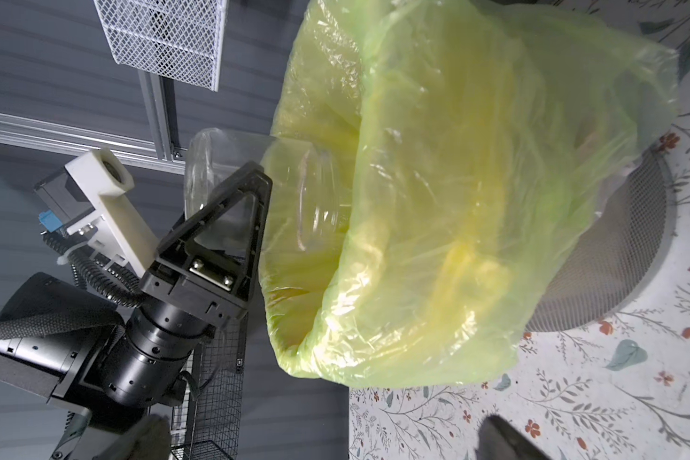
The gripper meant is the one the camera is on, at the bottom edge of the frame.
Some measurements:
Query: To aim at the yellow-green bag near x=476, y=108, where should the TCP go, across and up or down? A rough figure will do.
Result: Right by 6 centimetres; up by 8 centimetres
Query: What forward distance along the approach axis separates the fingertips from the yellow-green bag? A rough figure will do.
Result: 7 centimetres
